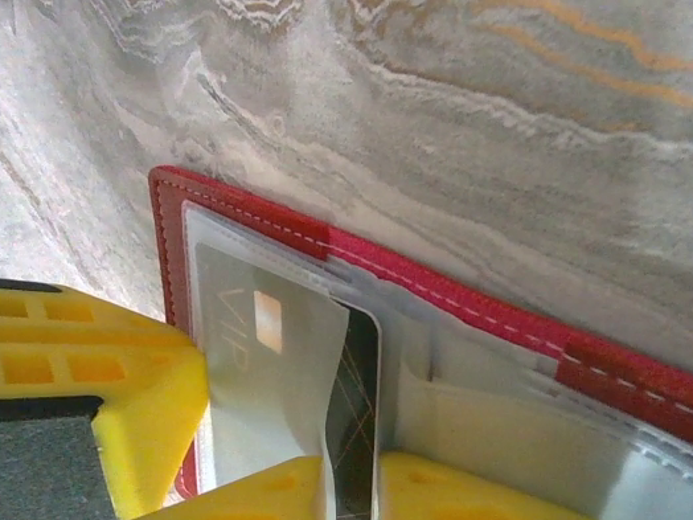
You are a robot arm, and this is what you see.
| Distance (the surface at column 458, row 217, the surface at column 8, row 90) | 199 mm |
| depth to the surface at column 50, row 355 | 97 mm |
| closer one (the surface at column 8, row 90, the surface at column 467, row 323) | the surface at column 467, row 323 |
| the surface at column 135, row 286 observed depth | 164 mm |
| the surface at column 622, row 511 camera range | 62 mm |
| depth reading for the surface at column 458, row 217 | 71 mm |
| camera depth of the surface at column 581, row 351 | 62 mm |
